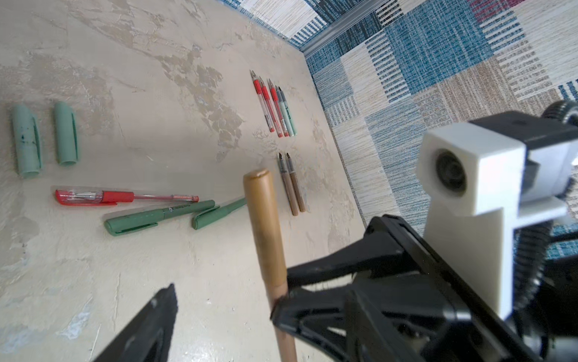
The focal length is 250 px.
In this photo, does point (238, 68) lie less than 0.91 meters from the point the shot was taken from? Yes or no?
yes
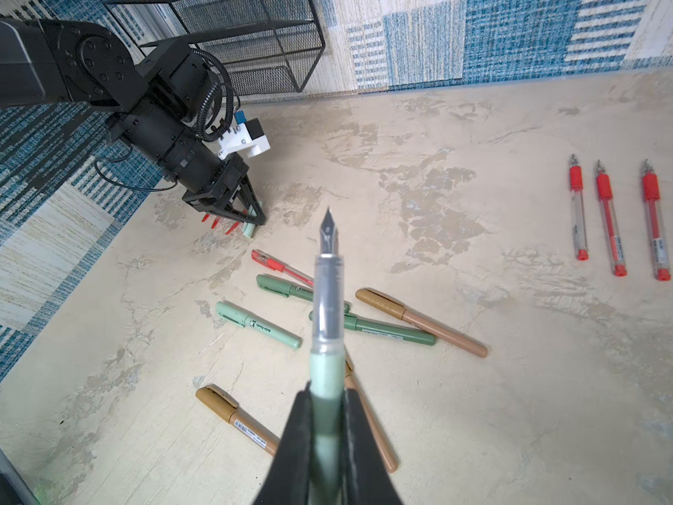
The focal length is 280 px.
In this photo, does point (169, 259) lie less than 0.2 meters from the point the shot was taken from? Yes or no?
no
